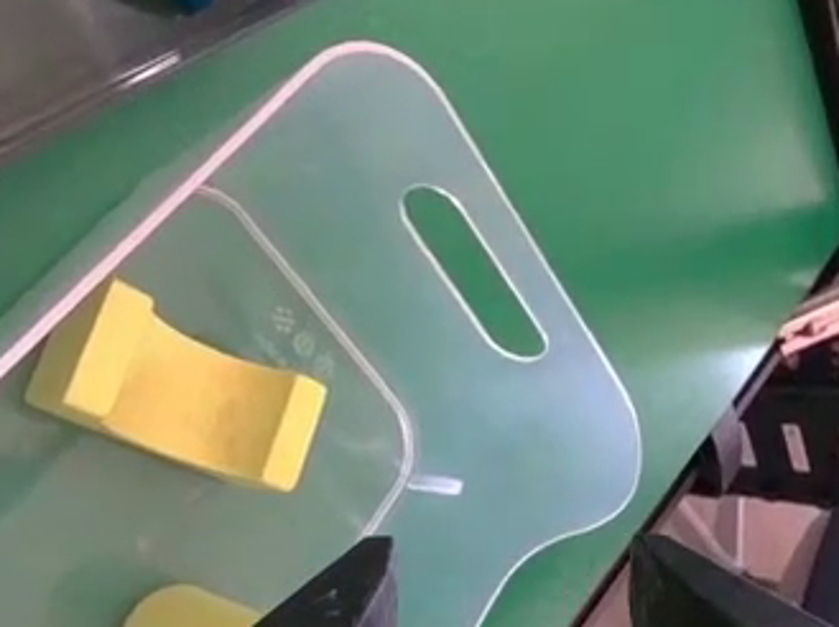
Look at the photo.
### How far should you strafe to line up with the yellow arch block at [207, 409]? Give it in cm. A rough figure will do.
Left 7 cm

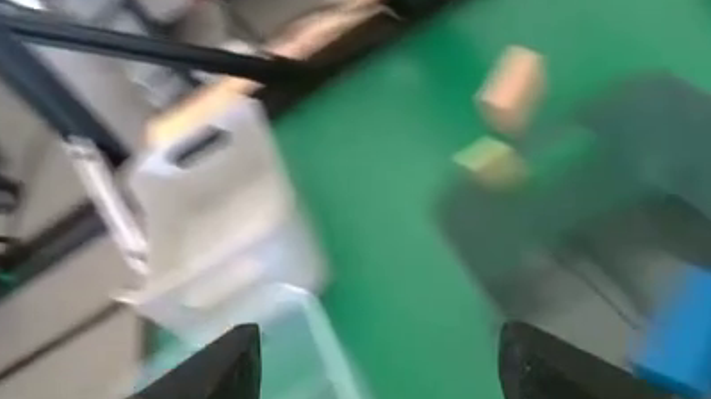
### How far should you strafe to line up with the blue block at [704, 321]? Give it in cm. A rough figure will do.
Right 16 cm

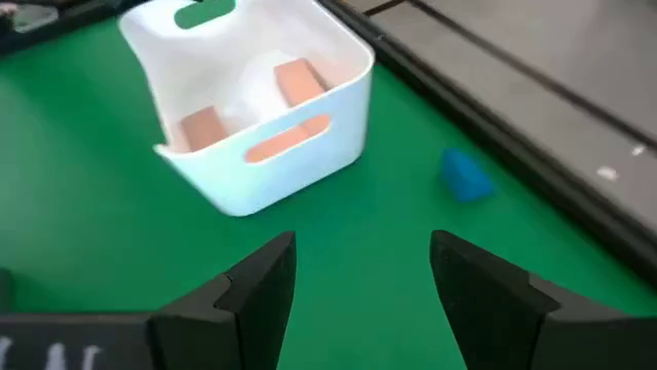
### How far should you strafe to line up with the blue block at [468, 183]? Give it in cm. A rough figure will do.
Right 8 cm

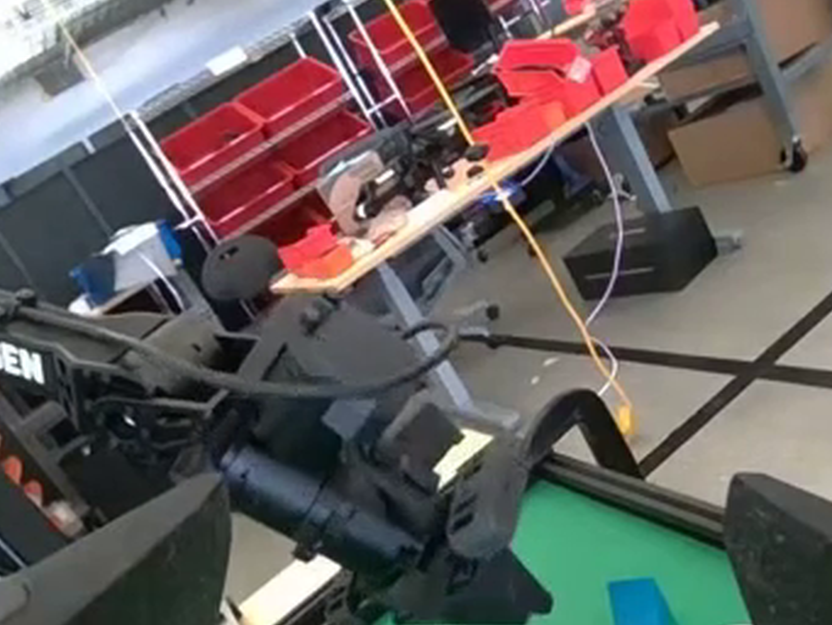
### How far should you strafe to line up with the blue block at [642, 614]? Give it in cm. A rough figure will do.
Right 13 cm

